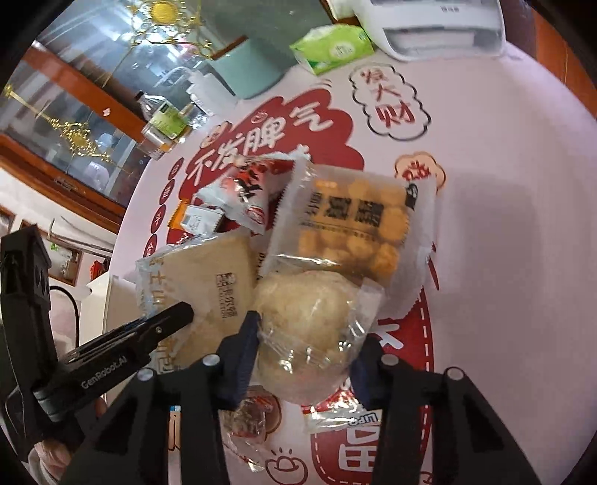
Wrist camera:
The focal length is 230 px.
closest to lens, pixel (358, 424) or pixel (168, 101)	Pixel (358, 424).
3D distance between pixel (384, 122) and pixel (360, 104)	6 cm.
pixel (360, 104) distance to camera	24 cm.
